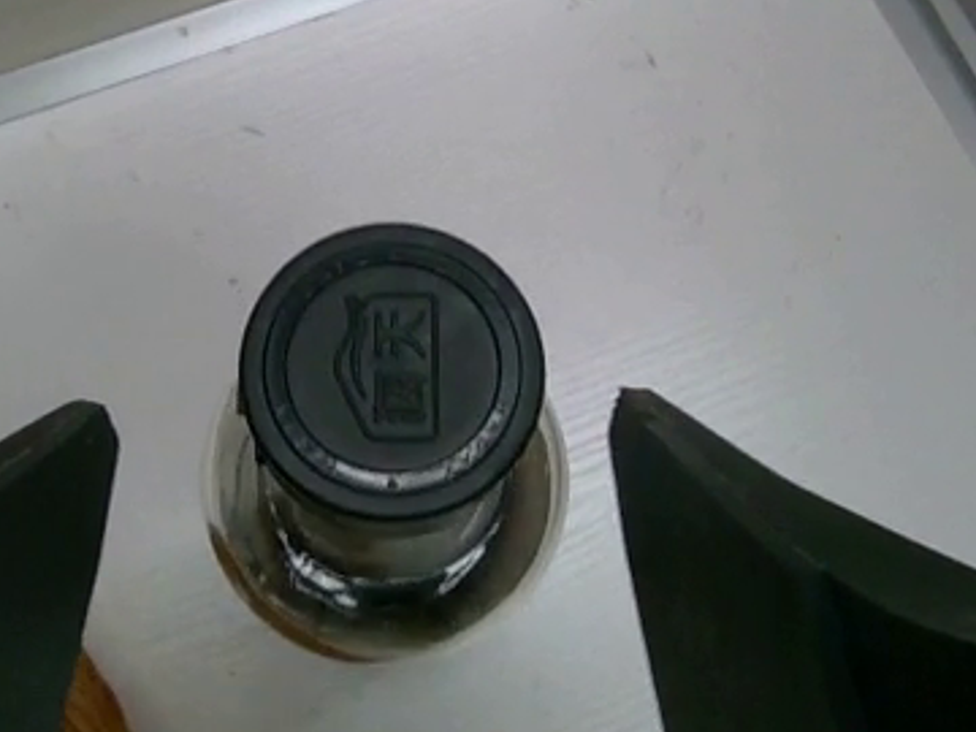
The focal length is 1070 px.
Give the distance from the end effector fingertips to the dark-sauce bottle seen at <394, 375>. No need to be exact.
Approximately 4 cm
